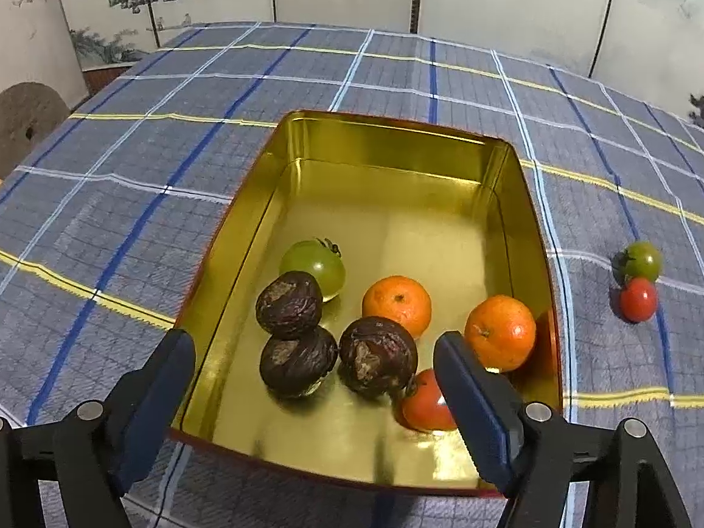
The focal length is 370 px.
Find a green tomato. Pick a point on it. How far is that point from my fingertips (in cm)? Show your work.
Where the fingertips would meet: pixel (311, 330), depth ≈ 13.1 cm
Green tomato: pixel (313, 266), depth ≈ 19.9 cm
Ahead = object depth - fingertip depth = 19.9 - 13.1 = 6.8 cm
Right of the fingertips ≈ 0.1 cm
Down from the fingertips ≈ -1.7 cm
Straight-line distance = √(ahead² + right² + down²) = √(6.8² + 0.1² + (-1.7)²) = 7.0 cm
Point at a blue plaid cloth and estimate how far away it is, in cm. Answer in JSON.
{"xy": [165, 162], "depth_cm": 32.2}
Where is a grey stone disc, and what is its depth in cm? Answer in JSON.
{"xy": [22, 126], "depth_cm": 113.3}
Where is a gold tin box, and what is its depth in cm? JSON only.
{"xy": [390, 138], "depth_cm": 27.5}
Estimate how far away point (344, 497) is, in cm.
14.4
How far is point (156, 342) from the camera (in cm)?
20.3
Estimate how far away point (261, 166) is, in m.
0.239
